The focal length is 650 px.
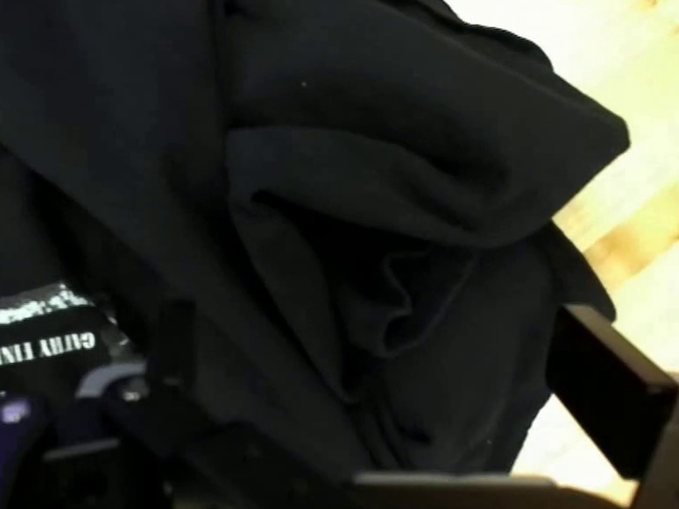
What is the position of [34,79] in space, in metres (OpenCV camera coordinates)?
(-0.107, -0.062, 0.216)

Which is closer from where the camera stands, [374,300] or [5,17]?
[5,17]

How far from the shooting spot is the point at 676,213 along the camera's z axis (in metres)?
0.322

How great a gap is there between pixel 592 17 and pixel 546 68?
1.95 inches

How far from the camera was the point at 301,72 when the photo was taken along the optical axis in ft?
0.767

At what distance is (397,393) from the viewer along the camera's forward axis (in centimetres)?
27.0

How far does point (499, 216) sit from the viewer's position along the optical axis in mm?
253

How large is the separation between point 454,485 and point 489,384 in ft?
0.618

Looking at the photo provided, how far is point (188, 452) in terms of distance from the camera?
0.290ft

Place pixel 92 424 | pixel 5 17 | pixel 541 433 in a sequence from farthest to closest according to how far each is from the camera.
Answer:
pixel 541 433, pixel 5 17, pixel 92 424

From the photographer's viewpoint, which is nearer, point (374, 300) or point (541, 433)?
point (374, 300)

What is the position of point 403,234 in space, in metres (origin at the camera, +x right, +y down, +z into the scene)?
(0.023, -0.007, 0.248)

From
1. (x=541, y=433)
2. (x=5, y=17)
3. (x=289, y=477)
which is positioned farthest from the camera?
(x=541, y=433)

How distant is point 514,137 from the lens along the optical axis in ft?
0.807

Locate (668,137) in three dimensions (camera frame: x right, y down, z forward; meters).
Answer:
(0.146, -0.053, 0.313)

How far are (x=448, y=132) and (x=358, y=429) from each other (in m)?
0.122

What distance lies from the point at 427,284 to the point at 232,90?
107 mm

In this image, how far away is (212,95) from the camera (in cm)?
23.2

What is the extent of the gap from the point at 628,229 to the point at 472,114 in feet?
0.404

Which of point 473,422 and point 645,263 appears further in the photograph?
point 645,263

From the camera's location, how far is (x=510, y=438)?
0.983 feet

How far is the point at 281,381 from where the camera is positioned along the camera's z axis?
0.250 meters

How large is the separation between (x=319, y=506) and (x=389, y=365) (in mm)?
191
